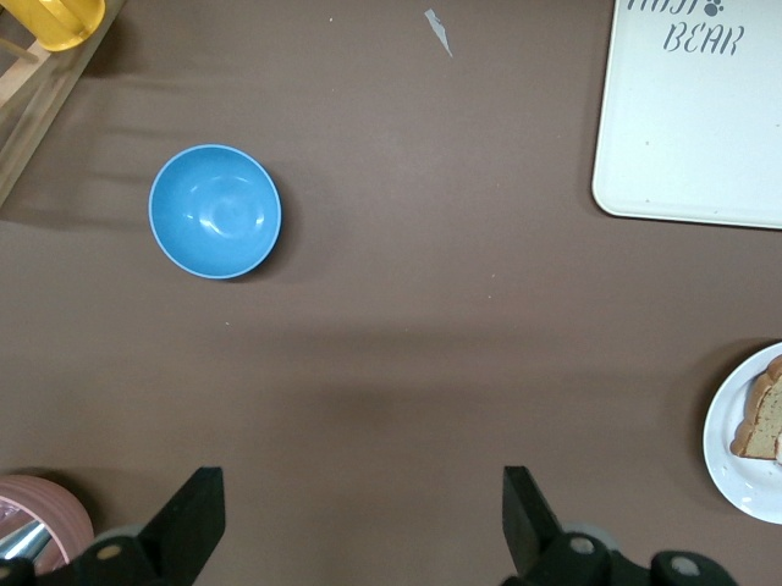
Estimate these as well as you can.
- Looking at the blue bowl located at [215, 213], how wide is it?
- 13.2cm
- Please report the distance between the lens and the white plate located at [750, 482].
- 54.7cm
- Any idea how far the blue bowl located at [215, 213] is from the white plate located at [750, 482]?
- 68.8cm
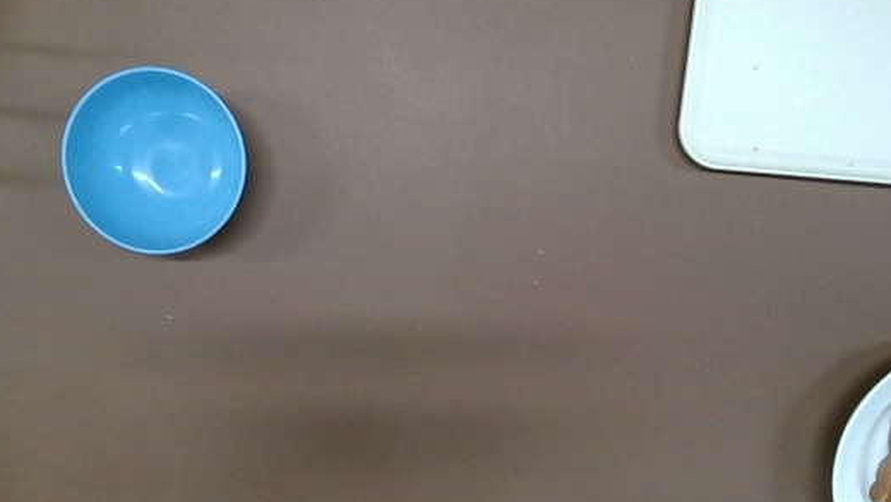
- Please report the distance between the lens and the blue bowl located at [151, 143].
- 52.5cm
